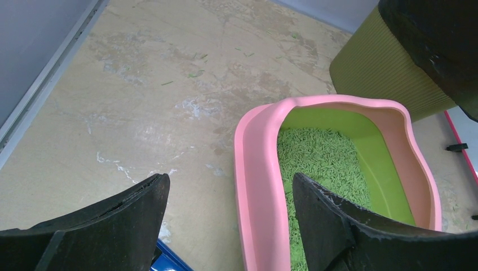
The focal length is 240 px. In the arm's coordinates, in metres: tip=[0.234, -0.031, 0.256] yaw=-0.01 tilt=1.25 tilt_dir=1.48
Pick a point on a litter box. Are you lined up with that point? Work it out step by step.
Litter box: at (371, 119)
Where the gripper would land, going straight down: (195, 216)
Offset right in the image ≈ 0.264 m
Offset up in the image ≈ 0.150 m
Image right, in the arm's axes = (cos(yaw), sin(yaw)) = (cos(-0.01), sin(-0.01)) = (1.000, -0.010)
Image up, in the arm's axes = (-sin(yaw), cos(yaw)) = (0.010, 1.000)
Move = offset right * image right + offset up * image up = 0.264 * (1.000, -0.010) + 0.150 * (0.010, 1.000) = (0.266, 0.147) m
New position = tip + move = (0.234, -0.031) + (0.266, 0.147) = (0.500, 0.116) m
Distance to move = sqrt(0.266^2 + 0.147^2) = 0.304 m
Lined up (within 0.02 m)? 0.304 >= 0.02, so no
